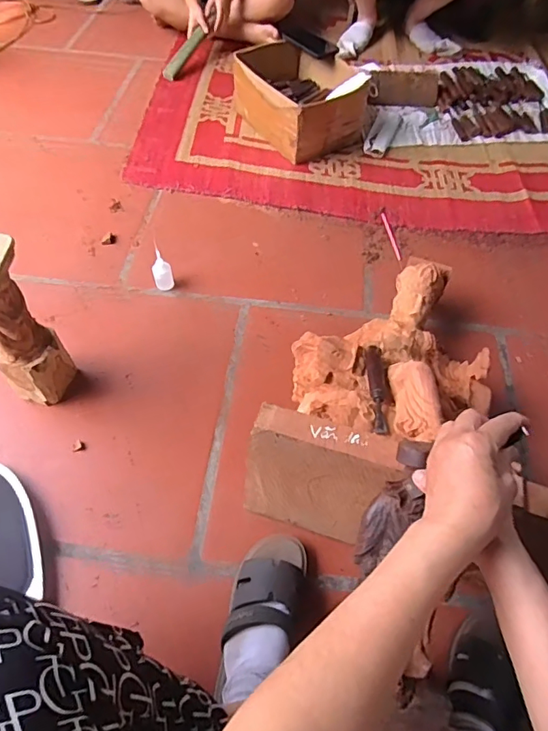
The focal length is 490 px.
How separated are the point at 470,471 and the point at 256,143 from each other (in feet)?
3.919

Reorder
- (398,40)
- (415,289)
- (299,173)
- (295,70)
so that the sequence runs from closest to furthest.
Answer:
(415,289) < (299,173) < (295,70) < (398,40)

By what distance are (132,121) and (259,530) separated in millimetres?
1199

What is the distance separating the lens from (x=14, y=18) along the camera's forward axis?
173.5cm

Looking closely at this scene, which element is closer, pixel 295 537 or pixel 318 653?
pixel 318 653

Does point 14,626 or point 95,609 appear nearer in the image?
point 14,626

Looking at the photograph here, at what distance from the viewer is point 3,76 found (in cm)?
151.7

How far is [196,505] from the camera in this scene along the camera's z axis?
2.477 feet

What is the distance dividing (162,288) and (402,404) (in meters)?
0.567

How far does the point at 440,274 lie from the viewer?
0.903m

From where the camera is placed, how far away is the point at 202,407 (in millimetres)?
859

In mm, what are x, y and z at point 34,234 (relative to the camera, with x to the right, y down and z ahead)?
(-531, -290, 1087)

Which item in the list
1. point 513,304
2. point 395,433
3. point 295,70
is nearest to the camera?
point 395,433

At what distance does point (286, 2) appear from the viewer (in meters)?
1.595

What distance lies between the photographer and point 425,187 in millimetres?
1239

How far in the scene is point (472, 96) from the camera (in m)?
1.505

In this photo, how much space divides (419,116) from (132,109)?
2.728ft

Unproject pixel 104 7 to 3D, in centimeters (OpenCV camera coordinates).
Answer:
(-60.7, -128.3, 175.9)

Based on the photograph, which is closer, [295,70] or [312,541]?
[312,541]

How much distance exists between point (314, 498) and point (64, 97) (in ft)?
4.773

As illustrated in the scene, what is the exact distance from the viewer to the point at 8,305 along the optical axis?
693 millimetres

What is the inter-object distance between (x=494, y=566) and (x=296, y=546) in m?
0.344

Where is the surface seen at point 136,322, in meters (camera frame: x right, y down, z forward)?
(-0.272, -0.086, 0.972)
